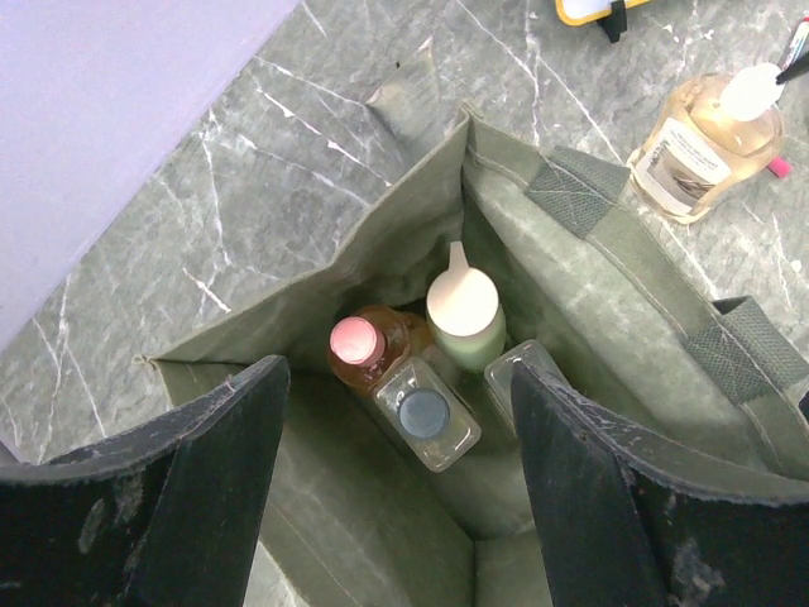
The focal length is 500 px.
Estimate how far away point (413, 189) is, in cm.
25.8
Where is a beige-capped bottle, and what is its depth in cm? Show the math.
Location: (717, 133)
Edges: (676, 90), (746, 178)
Size in the image = √((746 − 676)² + (178 − 90)²) = 112 px
Actual size ≈ 8.8 cm
Depth = focal length × actual size ÷ size in the image = 500 × 8.8 ÷ 112 = 39.3 cm
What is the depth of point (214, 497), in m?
0.100
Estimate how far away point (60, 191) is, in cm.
52.5
